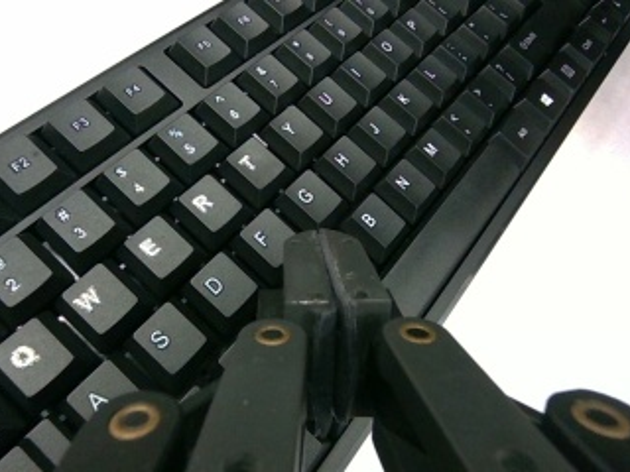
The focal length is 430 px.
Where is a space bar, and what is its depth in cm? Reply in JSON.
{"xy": [414, 280], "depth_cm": 12.8}
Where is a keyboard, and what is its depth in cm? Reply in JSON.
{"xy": [369, 118], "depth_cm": 14.4}
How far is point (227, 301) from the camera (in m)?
0.111
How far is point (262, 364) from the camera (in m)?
0.060
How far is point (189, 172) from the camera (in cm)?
12.3
